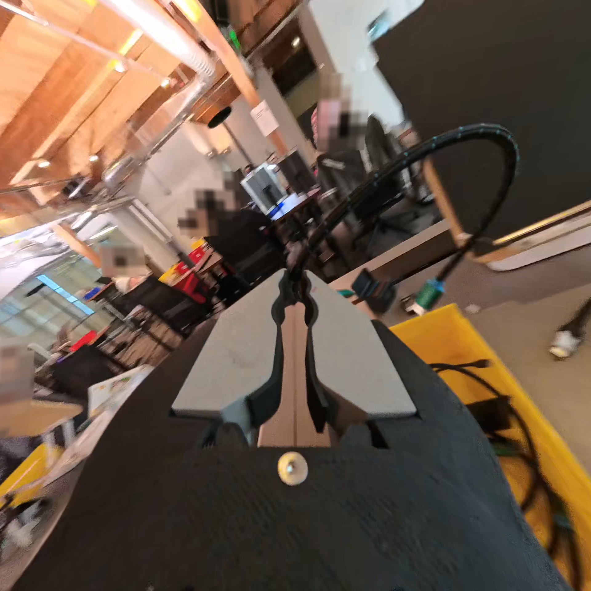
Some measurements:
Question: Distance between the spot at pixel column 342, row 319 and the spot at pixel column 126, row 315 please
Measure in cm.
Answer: About 550.0 cm apart.

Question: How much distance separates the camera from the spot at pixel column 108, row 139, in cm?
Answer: The depth is 457.7 cm.

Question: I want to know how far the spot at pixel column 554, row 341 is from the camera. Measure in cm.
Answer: Estimated at 34.8 cm.

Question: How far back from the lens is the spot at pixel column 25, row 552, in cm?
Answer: 72.1 cm, roughly.

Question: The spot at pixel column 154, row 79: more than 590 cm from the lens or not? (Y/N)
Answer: N

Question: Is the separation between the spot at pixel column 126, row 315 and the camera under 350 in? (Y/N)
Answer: Y

